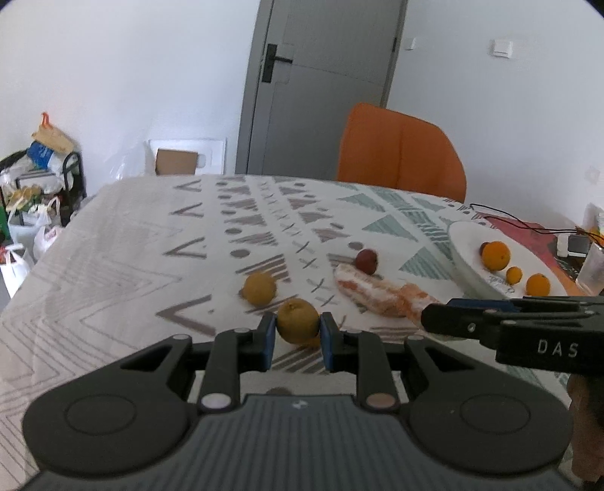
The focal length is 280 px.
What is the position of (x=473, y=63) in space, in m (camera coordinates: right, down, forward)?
(0.784, -0.854, 0.870)

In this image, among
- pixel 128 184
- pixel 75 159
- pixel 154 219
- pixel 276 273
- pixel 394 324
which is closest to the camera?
pixel 394 324

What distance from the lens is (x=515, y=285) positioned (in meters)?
0.301

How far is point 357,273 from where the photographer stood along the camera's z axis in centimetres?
25.2

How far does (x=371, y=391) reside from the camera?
63 mm

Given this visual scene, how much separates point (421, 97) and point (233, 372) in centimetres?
162.6

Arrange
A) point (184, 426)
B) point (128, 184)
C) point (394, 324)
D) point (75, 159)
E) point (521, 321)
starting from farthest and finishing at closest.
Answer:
point (75, 159) → point (128, 184) → point (394, 324) → point (521, 321) → point (184, 426)

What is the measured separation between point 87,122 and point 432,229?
5.831ft

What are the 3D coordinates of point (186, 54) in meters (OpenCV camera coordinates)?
(-0.608, -1.065, 1.145)

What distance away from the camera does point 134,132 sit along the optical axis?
129.7 cm

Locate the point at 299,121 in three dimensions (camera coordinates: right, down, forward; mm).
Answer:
(-1, -768, 1523)

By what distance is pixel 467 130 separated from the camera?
100.4cm

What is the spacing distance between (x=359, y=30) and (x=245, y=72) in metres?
0.733

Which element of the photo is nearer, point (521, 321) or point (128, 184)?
point (521, 321)

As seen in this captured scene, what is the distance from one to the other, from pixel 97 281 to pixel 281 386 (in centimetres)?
17.5

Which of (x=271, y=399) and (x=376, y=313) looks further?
(x=376, y=313)

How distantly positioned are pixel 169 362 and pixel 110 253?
0.215 meters

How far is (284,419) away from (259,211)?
0.308 meters

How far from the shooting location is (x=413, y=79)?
129.0 cm

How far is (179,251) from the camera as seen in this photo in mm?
252

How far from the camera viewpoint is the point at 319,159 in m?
1.686

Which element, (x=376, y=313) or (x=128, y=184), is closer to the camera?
(x=376, y=313)

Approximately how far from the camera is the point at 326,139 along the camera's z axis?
5.323 ft
